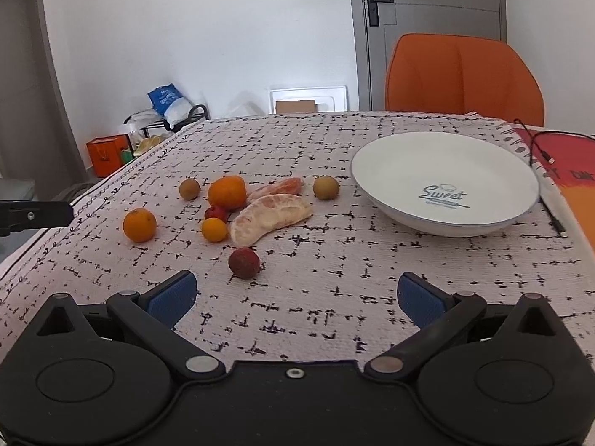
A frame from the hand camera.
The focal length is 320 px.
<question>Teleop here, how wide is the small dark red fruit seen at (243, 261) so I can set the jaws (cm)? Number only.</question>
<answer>2.6</answer>
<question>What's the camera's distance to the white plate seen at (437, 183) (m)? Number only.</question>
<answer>0.333</answer>
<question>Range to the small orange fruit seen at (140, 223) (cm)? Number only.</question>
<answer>30.2</answer>
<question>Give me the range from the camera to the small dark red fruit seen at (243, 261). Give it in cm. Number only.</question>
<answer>24.4</answer>
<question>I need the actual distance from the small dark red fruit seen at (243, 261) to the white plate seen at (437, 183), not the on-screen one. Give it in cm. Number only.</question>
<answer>23.1</answer>
